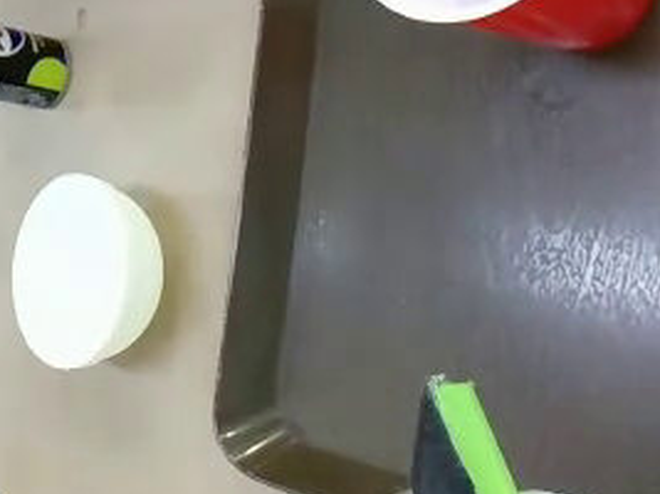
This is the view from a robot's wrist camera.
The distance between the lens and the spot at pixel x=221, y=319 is 49 cm.
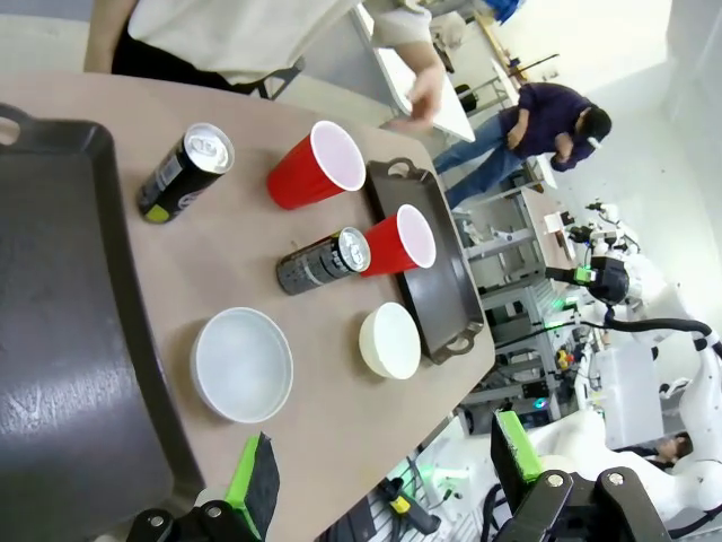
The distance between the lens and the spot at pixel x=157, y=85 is 44 cm.
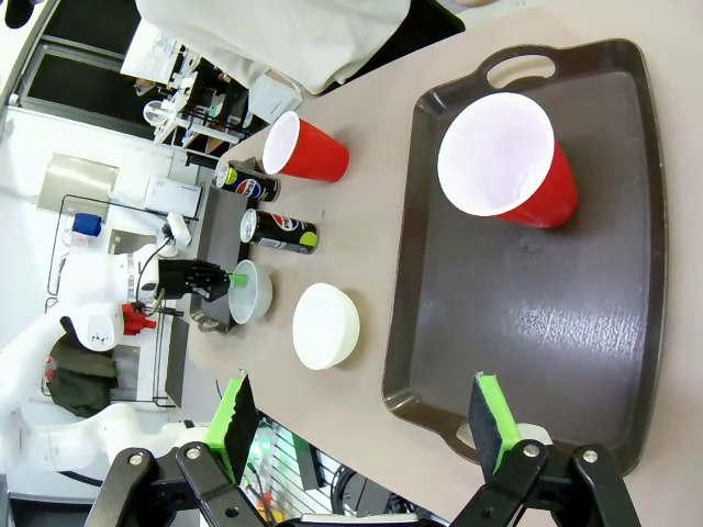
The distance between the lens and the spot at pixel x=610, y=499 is 7 cm.
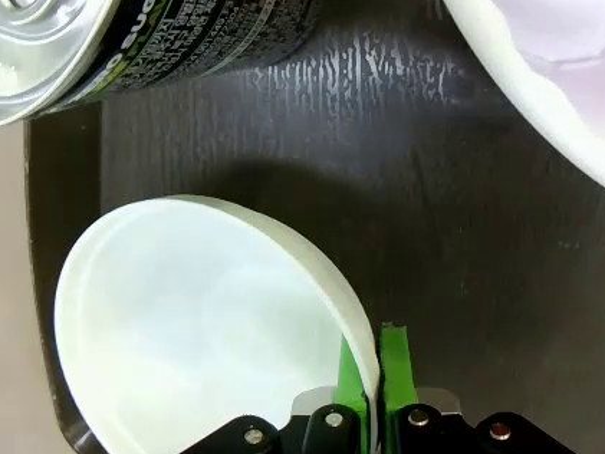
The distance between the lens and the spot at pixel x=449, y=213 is 17 cm.
